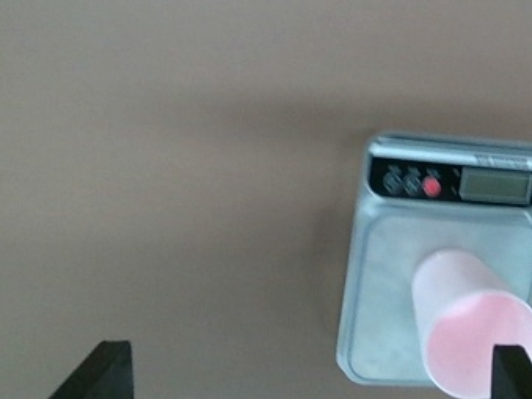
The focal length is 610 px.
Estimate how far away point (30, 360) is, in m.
0.46
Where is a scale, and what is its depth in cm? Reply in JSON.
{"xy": [433, 192], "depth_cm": 45.3}
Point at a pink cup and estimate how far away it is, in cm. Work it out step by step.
Pixel: (468, 313)
Edges: (422, 354), (509, 289)
Size in pixels = sqrt((509 - 422)^2 + (354 - 289)^2) = 109 px
True size ≈ 6.6 cm
Distance = focal length * true size / size in pixels = 610 * 6.6 / 109 = 36.9 cm
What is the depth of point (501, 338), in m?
0.36
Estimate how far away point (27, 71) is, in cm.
40.9
